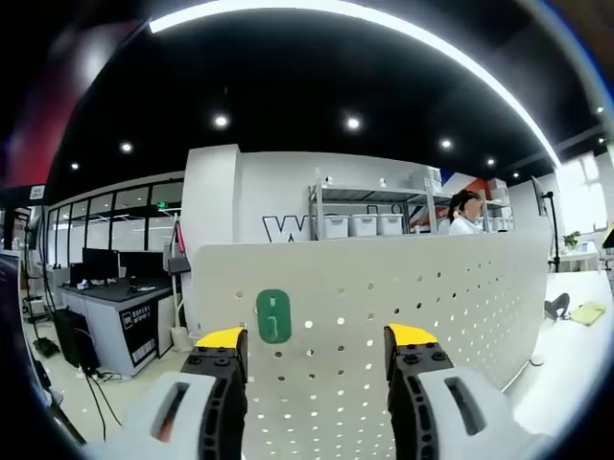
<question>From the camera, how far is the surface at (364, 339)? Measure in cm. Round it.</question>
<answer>That's 15 centimetres.</answer>
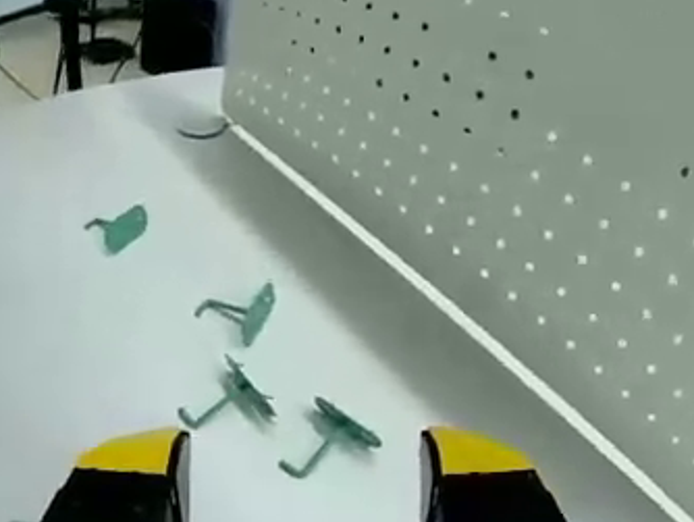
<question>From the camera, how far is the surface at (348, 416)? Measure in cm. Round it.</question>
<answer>That's 22 centimetres.</answer>
